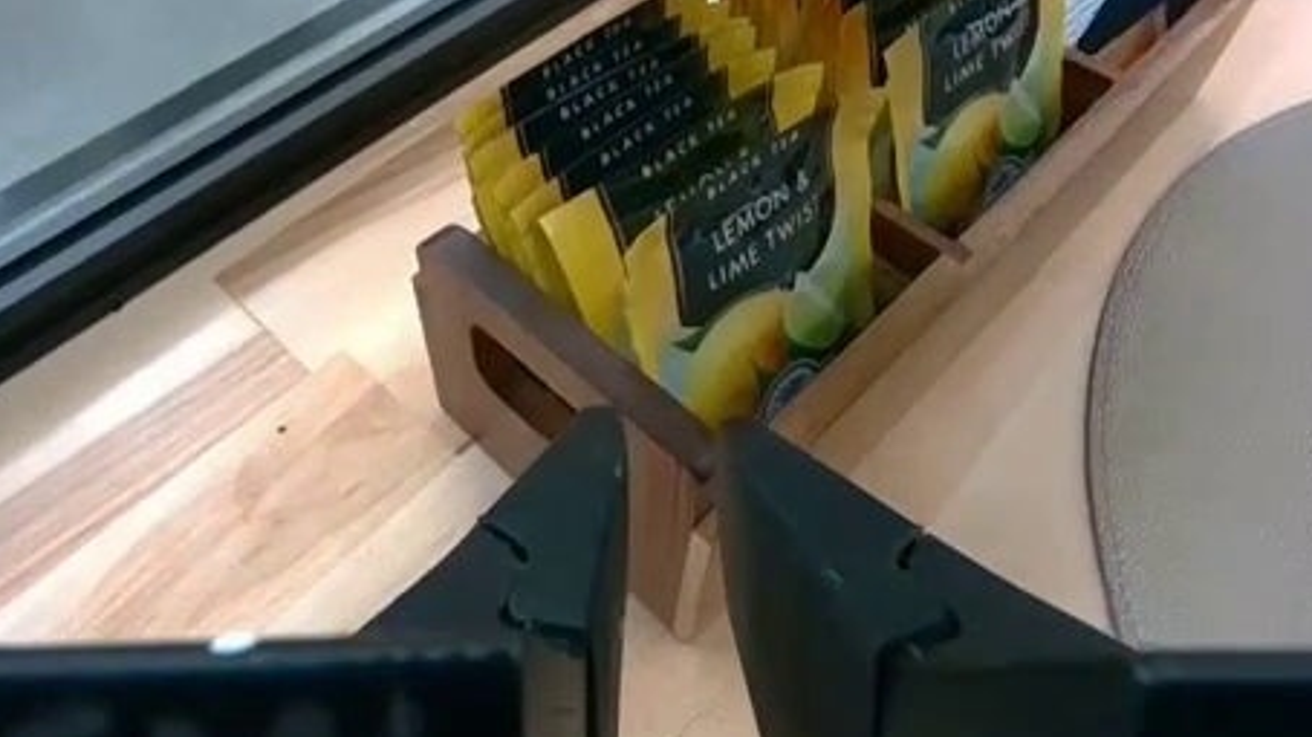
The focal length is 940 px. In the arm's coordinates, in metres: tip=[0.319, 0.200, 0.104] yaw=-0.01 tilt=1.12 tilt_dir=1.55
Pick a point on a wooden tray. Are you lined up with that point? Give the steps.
Wooden tray: pixel (495, 313)
Going straight down, the gripper lands at: (645, 734)
Offset right in the image ≈ -0.027 m
Offset up in the image ≈ 0.049 m
Image right, in the arm's axes = (cos(yaw), sin(yaw)) = (cos(-0.01), sin(-0.01)) = (1.000, -0.010)
Image up, in the arm's axes = (-sin(yaw), cos(yaw)) = (0.010, 1.000)
Move = offset right × image right + offset up × image up = -0.027 × (1.000, -0.010) + 0.049 × (0.010, 1.000) = (-0.027, 0.049) m
Target = tip + move = (0.319, 0.200) + (-0.027, 0.049) = (0.292, 0.249) m
Distance to move = √((-0.027)² + 0.049²) = 0.056 m
Lined up (within 0.02 m)? 0.056 ≥ 0.02, so no
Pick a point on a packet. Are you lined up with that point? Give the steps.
Packet: pixel (978, 59)
Going straight down, the gripper lands at: (645, 734)
Offset right in the image ≈ 0.072 m
Offset up in the image ≈ 0.113 m
Image right, in the arm's axes = (cos(yaw), sin(yaw)) = (cos(-0.01), sin(-0.01)) = (1.000, -0.010)
Image up, in the arm's axes = (-sin(yaw), cos(yaw)) = (0.010, 1.000)
Move = offset right × image right + offset up × image up = 0.072 × (1.000, -0.010) + 0.113 × (0.010, 1.000) = (0.073, 0.112) m
Target = tip + move = (0.319, 0.200) + (0.073, 0.112) = (0.392, 0.312) m
Distance to move = √(0.073² + 0.112²) = 0.134 m
Lined up (within 0.02 m)? 0.134 ≥ 0.02, so no
